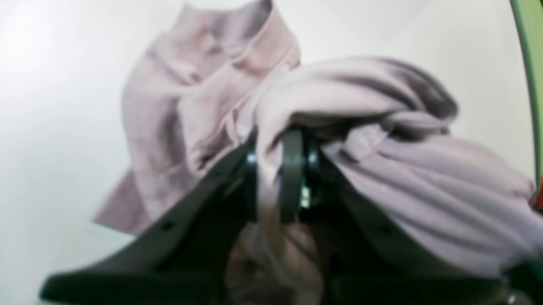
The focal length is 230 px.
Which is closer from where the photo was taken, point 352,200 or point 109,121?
point 352,200

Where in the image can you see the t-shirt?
(403,190)

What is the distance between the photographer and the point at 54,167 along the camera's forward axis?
0.362 ft

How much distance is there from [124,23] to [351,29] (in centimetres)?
16.6

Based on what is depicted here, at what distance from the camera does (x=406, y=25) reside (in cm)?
22.4

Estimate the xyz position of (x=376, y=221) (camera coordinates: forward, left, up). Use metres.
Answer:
(0.064, -0.028, -0.019)

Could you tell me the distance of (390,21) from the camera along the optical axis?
0.21 metres

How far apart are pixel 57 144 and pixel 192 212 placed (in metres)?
0.09

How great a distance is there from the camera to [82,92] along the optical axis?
11.3cm

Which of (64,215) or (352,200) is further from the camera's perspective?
(64,215)

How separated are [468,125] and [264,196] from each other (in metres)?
0.30

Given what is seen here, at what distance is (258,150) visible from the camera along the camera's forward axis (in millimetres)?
98

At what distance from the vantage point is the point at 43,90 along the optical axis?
0.349 ft

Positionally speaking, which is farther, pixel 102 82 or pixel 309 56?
pixel 309 56

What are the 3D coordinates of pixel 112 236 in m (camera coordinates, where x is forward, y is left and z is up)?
(0.115, 0.082, -0.041)

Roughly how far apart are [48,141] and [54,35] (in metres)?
0.05

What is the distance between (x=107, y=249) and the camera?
11.5 centimetres

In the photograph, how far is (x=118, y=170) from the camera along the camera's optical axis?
0.12 metres
